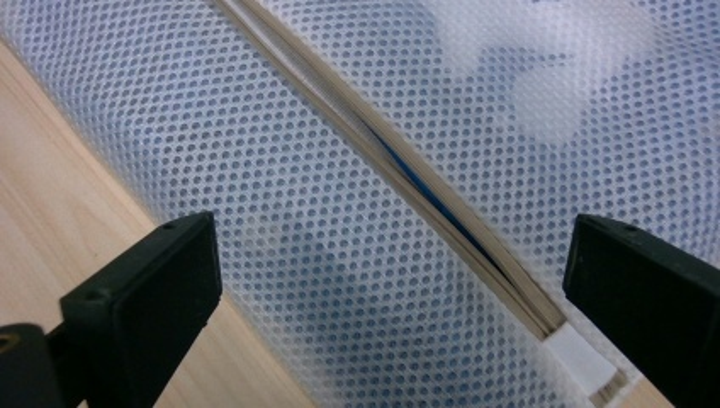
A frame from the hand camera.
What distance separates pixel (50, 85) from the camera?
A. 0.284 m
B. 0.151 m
B
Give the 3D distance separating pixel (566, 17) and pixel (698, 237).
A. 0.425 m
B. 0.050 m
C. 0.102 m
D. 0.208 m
C
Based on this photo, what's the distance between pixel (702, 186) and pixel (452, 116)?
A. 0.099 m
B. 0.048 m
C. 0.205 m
A
